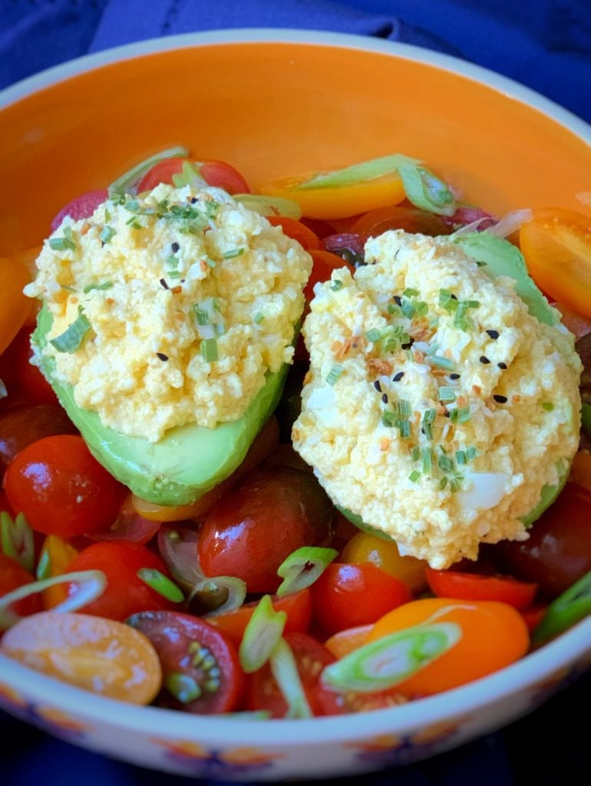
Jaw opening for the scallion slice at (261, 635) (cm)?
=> Somewhere near 0.8 centimetres.
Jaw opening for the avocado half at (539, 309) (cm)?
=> Somewhere near 6.9 centimetres.
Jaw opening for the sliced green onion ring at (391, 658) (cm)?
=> Somewhere near 1.0 centimetres.
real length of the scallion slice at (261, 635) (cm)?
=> About 1.8 centimetres.
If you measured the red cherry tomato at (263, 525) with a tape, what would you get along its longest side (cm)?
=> I make the red cherry tomato at (263, 525) about 3.4 centimetres.
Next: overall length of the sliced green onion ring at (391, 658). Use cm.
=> About 3.1 centimetres.
